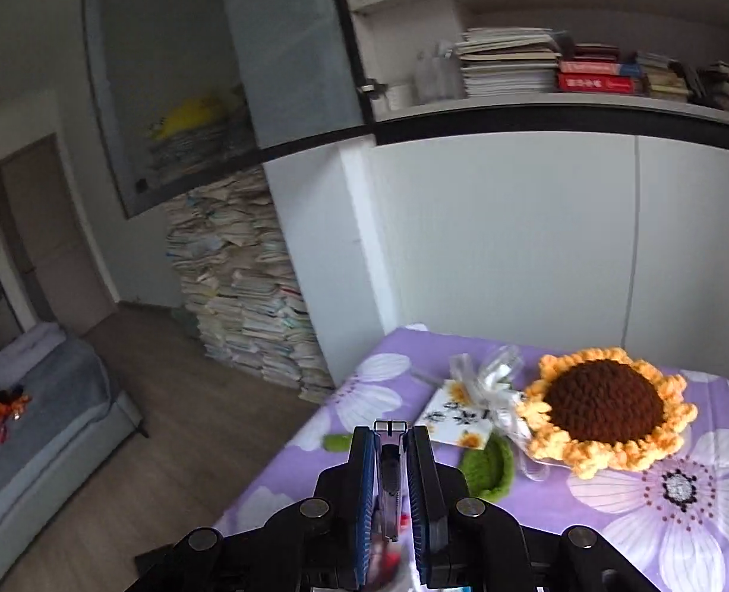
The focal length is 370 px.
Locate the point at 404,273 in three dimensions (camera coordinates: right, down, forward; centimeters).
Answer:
(9.1, -5.2, 84.1)

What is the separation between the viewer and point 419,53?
0.647 metres

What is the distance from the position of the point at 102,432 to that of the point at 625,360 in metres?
1.628

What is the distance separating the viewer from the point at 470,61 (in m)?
0.583

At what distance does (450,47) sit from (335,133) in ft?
0.969

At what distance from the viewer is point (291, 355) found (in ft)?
4.194

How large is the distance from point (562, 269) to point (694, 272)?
274 mm

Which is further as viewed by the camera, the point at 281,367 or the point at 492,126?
the point at 281,367

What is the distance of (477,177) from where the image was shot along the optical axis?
638 millimetres

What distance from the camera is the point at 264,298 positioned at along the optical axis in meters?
1.250

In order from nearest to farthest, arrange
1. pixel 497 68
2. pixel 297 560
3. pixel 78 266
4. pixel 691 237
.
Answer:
pixel 297 560 < pixel 691 237 < pixel 497 68 < pixel 78 266

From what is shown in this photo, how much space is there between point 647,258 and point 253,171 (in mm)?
971

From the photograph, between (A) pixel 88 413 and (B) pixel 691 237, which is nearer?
(B) pixel 691 237

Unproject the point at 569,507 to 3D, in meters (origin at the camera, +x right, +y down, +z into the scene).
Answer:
(0.204, 0.206, 0.277)

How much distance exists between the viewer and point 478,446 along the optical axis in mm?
341

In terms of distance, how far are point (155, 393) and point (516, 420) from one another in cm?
181.1

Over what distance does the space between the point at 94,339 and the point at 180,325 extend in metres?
1.266

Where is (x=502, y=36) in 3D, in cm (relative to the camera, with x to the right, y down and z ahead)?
(24.2, -49.9, 52.5)

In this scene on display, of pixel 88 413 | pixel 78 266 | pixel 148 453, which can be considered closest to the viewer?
pixel 88 413

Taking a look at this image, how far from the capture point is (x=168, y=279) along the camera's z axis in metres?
2.315

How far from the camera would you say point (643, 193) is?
0.474 meters

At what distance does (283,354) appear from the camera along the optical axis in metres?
1.341

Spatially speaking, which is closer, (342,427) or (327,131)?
(342,427)
